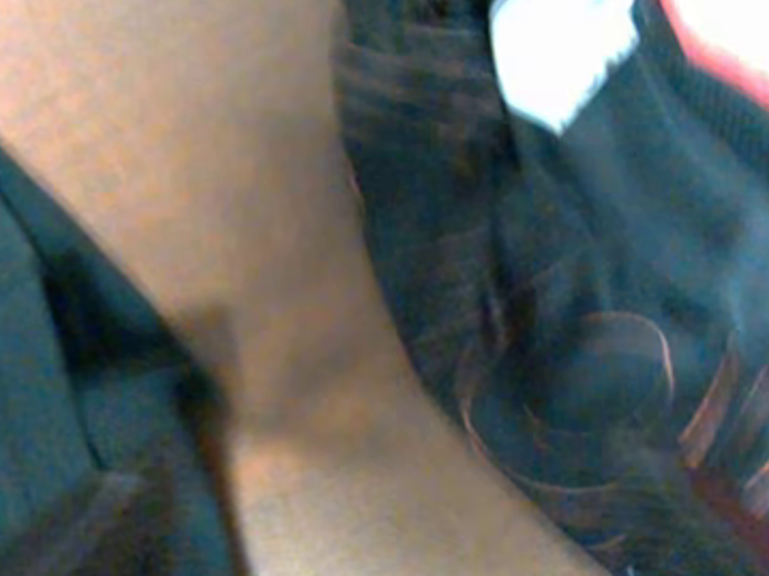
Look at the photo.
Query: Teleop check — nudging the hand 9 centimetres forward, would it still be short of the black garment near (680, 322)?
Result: no
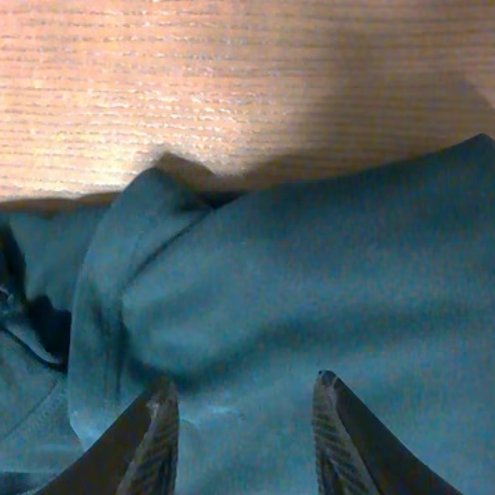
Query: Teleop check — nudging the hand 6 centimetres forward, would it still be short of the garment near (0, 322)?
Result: yes
